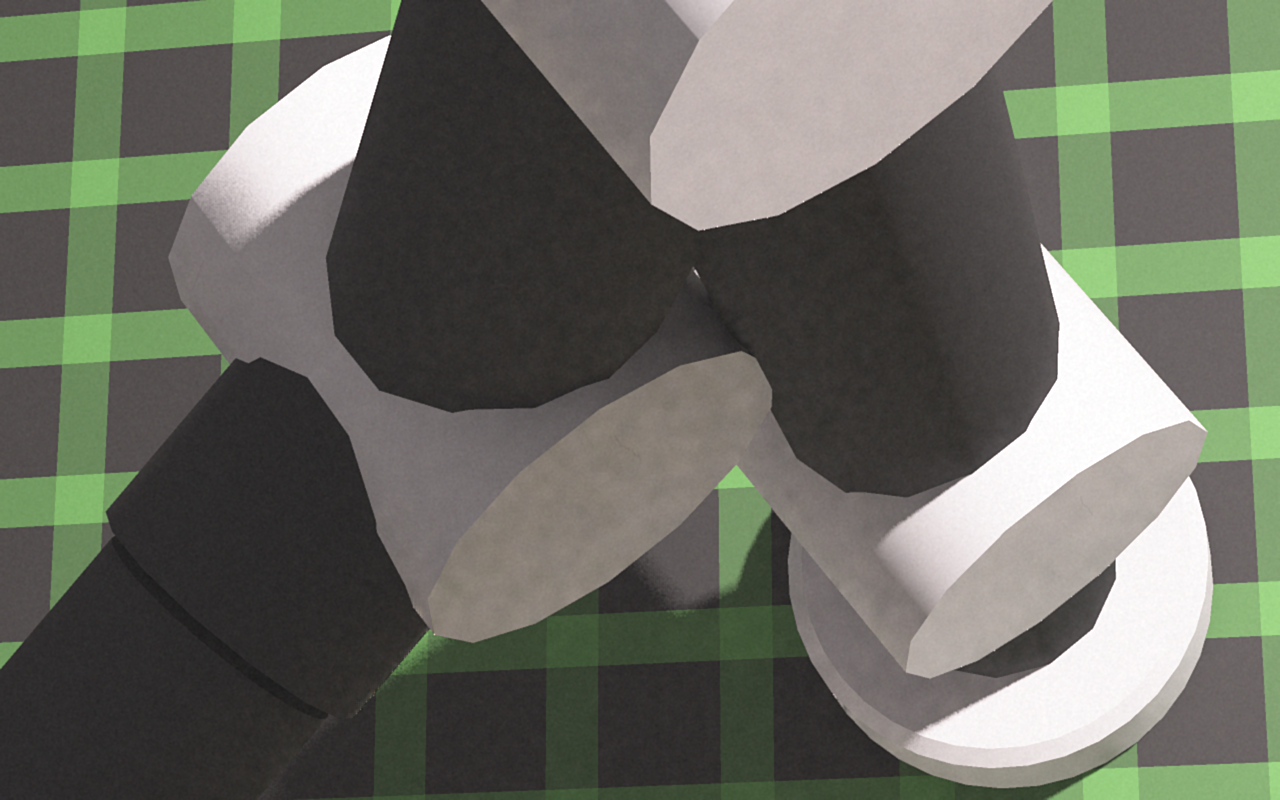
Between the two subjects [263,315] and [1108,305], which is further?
[1108,305]

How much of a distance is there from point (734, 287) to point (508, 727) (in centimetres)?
34.0

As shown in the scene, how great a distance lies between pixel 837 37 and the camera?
0.443 m

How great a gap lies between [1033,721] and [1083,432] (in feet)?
0.567

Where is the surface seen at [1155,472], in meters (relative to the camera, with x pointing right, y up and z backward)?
(0.106, -0.015, -0.708)

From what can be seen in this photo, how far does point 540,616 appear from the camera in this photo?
66.1 cm

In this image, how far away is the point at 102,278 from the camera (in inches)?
37.72

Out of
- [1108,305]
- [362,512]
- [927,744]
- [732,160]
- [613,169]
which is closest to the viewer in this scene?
[732,160]

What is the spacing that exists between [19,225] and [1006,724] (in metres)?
0.321

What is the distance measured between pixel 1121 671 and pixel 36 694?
0.304 metres

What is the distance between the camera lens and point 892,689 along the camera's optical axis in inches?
33.23

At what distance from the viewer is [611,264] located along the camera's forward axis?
540 millimetres

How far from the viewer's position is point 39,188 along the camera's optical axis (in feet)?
3.183

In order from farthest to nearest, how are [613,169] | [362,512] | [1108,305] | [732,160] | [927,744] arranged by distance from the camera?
1. [1108,305]
2. [927,744]
3. [362,512]
4. [613,169]
5. [732,160]

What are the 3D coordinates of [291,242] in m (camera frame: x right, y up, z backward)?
(-0.063, 0.028, -0.622)

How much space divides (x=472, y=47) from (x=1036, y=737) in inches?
15.14

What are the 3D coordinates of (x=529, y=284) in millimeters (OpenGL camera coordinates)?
(-18, 18, -548)

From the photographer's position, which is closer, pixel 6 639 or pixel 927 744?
pixel 927 744

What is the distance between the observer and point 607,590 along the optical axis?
0.903 metres

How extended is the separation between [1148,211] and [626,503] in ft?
0.990

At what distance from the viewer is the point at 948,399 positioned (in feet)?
2.068

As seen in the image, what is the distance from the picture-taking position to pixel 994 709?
0.837 meters
